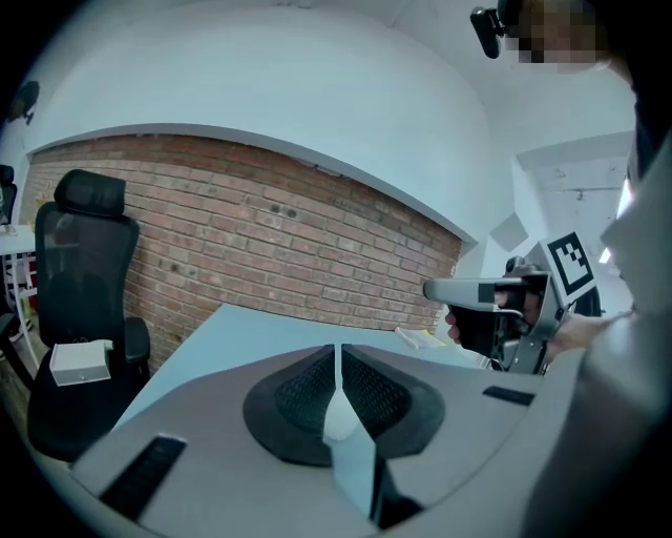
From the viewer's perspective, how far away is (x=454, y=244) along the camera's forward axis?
0.92m

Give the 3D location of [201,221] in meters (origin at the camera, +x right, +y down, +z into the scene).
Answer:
(-0.574, -0.190, 0.526)

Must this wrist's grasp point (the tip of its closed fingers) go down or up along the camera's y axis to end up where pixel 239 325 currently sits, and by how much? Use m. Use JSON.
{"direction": "down", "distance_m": 0.151}

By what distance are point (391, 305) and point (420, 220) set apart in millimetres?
503

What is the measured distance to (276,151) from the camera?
22.58 inches

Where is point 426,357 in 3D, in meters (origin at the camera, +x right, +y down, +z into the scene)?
(0.392, 0.407, 0.599)

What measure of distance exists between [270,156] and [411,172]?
61.8 cm

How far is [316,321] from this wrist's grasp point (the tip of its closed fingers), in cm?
65.0

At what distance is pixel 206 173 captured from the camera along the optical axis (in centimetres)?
50.3

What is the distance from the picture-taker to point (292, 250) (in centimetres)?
65.2

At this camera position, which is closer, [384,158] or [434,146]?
[384,158]

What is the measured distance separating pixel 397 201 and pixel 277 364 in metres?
0.86

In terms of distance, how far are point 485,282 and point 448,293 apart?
0.124 ft

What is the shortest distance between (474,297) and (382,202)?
0.71 metres

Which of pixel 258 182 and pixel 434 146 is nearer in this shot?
pixel 258 182

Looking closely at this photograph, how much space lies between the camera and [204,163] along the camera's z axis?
19.33 inches

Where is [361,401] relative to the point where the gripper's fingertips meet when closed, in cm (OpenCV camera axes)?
(0.6, 3.2, -2.8)

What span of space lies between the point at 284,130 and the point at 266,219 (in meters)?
0.35

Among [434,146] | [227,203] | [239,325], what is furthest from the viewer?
[434,146]

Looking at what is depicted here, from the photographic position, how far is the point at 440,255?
892mm

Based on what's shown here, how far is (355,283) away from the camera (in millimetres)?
751

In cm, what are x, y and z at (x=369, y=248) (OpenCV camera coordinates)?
(14.5, -8.7, 75.0)

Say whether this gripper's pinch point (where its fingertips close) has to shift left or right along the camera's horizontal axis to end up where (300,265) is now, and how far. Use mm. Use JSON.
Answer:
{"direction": "left", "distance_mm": 171}

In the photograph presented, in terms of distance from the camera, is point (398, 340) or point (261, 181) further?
point (398, 340)

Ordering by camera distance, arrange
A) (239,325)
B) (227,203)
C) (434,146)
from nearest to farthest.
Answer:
(239,325), (227,203), (434,146)

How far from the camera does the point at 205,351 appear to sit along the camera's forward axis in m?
0.31

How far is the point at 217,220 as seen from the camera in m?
0.55
